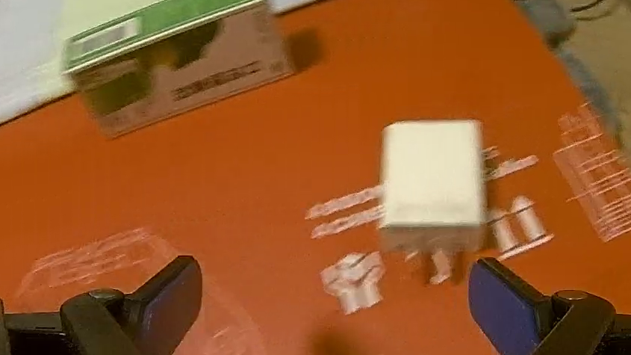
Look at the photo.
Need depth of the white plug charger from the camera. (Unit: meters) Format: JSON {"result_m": 0.225}
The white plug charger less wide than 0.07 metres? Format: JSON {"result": true}
